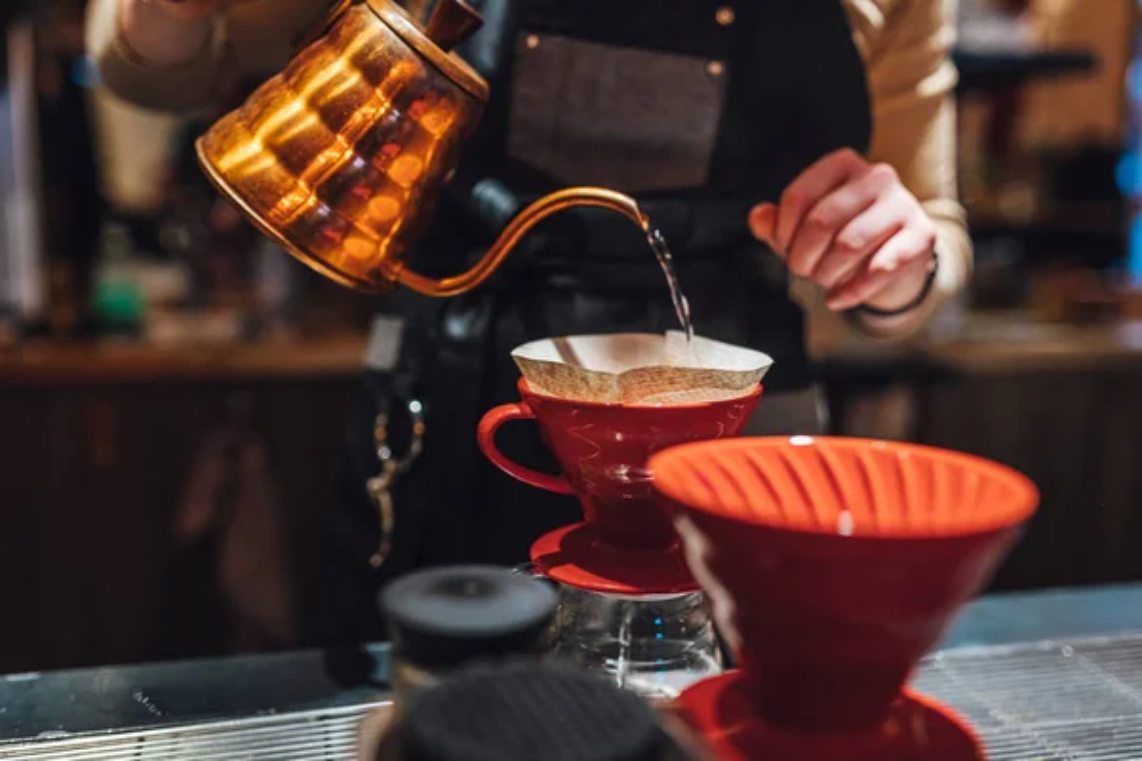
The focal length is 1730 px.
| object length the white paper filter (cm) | 12 |
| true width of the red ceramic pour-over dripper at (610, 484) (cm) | 12 |
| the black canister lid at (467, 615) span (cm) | 7 |
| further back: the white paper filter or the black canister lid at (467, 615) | white paper filter |
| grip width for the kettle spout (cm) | 1 |
